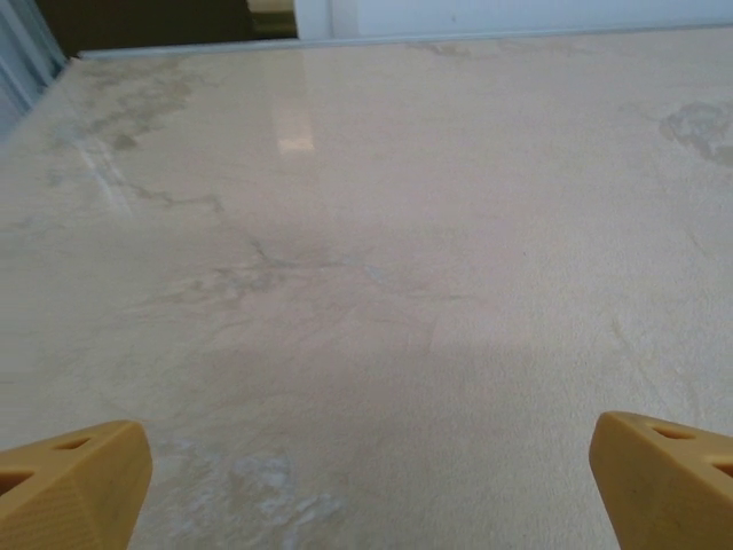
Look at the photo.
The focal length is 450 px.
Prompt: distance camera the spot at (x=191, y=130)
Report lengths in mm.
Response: roughly 312 millimetres

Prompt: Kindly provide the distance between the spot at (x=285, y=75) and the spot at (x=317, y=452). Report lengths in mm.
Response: roughly 297 millimetres

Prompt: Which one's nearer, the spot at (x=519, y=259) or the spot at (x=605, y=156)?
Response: the spot at (x=519, y=259)

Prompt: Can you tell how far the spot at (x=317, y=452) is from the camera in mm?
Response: roughly 168 millimetres

